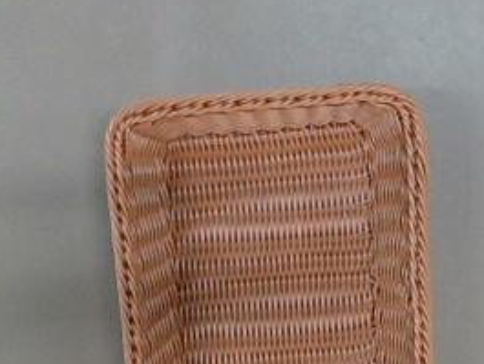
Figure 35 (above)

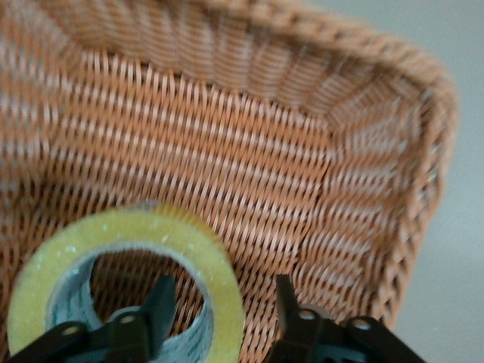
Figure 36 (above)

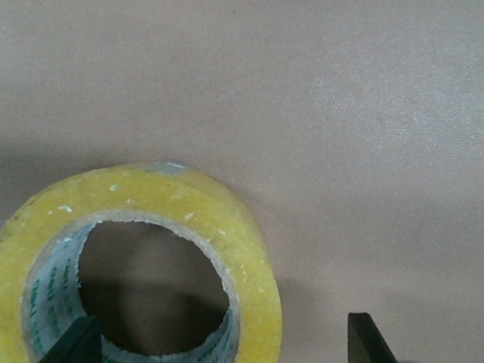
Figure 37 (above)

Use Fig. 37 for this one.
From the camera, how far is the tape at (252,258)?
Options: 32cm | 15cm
15cm

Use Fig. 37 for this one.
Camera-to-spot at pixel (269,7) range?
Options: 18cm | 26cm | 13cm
18cm

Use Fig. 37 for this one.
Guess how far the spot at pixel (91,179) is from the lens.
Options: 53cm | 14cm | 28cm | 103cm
14cm

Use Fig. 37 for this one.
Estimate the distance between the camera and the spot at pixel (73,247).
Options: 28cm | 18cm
18cm

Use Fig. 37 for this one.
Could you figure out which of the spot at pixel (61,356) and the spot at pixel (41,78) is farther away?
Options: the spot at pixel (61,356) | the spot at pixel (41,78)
the spot at pixel (41,78)

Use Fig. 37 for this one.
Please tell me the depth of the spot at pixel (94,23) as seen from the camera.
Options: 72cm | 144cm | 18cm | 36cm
18cm

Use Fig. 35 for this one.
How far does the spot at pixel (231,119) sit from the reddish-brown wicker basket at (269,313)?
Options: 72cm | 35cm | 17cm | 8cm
17cm

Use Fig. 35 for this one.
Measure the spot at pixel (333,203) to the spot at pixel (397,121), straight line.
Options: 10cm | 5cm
10cm

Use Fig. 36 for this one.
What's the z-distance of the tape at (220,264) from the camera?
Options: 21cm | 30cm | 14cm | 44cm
14cm

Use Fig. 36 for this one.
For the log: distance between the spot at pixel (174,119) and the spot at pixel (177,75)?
3cm

